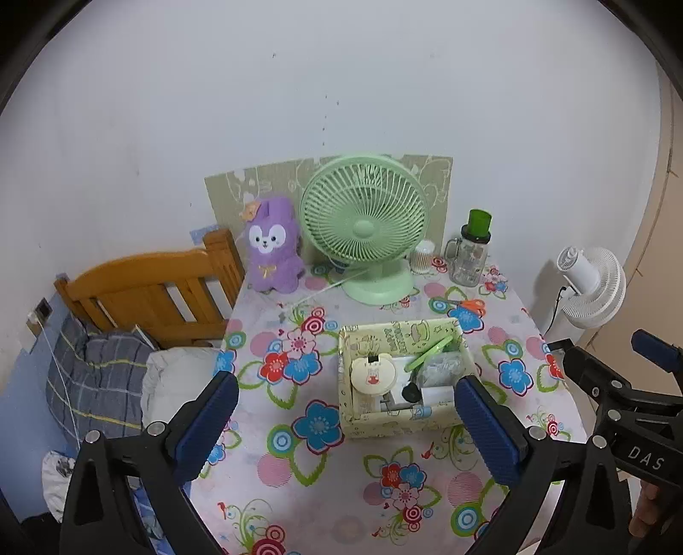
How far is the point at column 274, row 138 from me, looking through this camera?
479 mm
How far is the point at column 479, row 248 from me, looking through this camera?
523 mm
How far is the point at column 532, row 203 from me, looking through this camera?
592 mm
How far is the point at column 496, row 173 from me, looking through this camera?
540 mm
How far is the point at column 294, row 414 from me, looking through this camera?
402 mm
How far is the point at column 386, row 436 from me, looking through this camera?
364 mm
